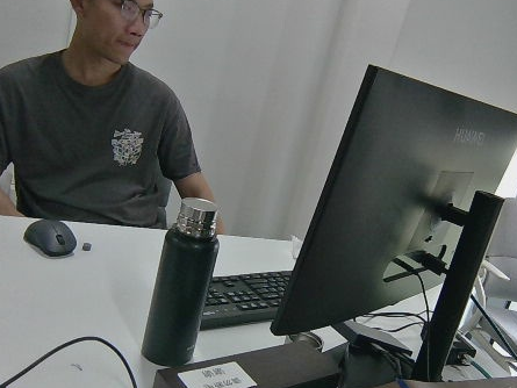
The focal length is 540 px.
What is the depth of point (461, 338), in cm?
99.0
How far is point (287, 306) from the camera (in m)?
0.600
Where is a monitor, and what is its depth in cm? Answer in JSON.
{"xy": [422, 145], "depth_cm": 64.1}
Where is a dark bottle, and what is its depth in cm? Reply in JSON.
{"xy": [192, 244], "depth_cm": 67.6}
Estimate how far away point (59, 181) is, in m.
1.331
